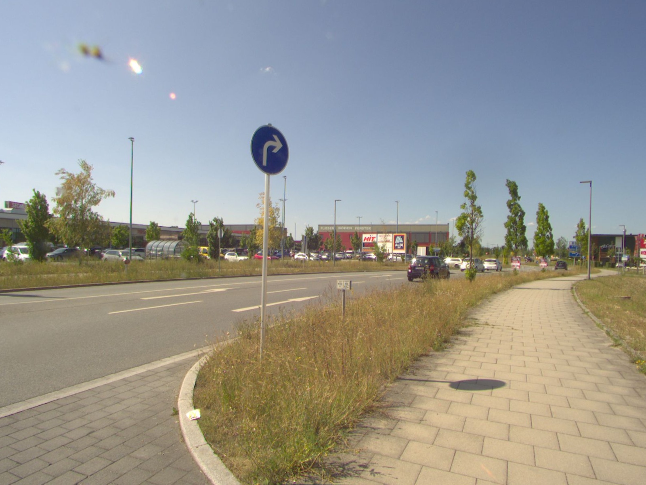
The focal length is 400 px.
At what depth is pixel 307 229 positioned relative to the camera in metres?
53.0

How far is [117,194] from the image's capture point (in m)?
24.3

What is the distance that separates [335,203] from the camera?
1738 inches

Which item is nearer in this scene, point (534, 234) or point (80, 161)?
point (80, 161)

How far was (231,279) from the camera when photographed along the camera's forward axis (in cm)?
2107

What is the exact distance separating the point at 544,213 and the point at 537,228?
1.48 m

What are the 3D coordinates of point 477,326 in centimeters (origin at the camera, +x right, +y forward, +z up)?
(322, 838, -169)

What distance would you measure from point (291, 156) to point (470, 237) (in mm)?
17515

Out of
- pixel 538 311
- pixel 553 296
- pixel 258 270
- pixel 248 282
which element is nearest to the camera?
pixel 538 311

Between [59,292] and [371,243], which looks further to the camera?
[371,243]

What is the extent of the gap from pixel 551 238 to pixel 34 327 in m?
41.8

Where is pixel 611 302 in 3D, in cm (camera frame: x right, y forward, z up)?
(989, 1406, -198)

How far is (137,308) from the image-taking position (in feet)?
31.9

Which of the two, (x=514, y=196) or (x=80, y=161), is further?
(x=514, y=196)

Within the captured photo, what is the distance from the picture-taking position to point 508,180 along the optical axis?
30.8m

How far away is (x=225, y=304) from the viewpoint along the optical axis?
11.2 meters

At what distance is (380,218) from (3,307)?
49.8m

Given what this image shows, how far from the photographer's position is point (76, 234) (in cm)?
2269

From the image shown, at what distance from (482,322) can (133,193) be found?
31440 mm

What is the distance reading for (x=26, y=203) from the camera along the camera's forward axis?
2583 centimetres

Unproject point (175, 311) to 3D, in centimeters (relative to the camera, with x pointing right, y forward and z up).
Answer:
(-364, 957, -163)

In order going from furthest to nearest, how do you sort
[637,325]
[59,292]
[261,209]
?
[261,209] > [59,292] > [637,325]

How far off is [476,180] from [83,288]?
18090mm
